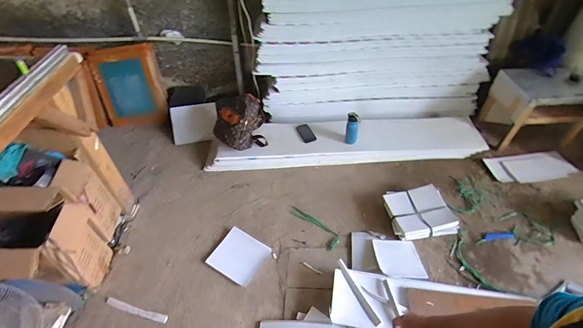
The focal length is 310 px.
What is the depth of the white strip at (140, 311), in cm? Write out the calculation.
Edge pixels: (106, 300), (167, 320)
True size ≈ 26.8 cm
Size in the image = √((167 − 106)² + (320 − 300)²) = 64 px
Depth = focal length × true size ÷ size in the image = 310 × 26.8 ÷ 64 = 129.8 cm
